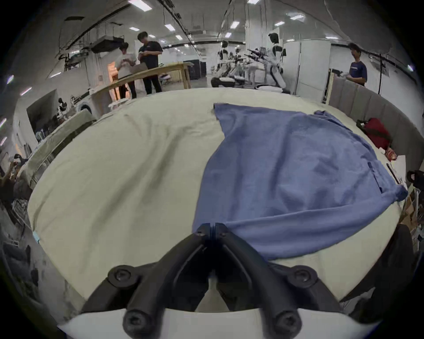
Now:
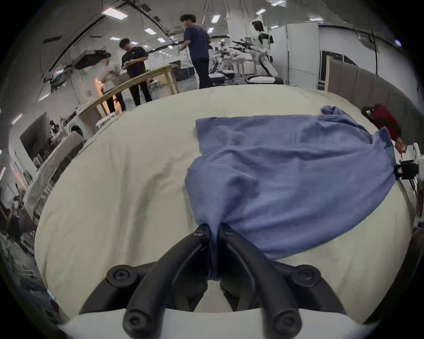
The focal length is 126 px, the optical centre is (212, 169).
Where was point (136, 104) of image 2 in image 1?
[148, 95]
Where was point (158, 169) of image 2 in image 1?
[185, 124]
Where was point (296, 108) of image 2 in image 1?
[293, 108]
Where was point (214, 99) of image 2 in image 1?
[227, 94]
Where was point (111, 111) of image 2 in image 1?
[122, 98]
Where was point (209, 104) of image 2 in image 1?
[223, 97]
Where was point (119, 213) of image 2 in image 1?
[149, 146]
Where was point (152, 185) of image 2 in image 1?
[181, 131]
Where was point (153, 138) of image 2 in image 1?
[178, 111]
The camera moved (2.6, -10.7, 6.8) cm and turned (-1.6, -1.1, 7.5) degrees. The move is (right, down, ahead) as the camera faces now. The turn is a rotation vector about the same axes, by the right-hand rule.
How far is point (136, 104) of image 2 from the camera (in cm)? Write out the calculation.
In image 1: (148, 95)
Lens distortion: too large to triangulate
Estimated depth ~ 198.8 cm
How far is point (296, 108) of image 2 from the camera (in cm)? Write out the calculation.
In image 1: (293, 108)
Lens distortion: too large to triangulate
Estimated depth ~ 35.1 cm
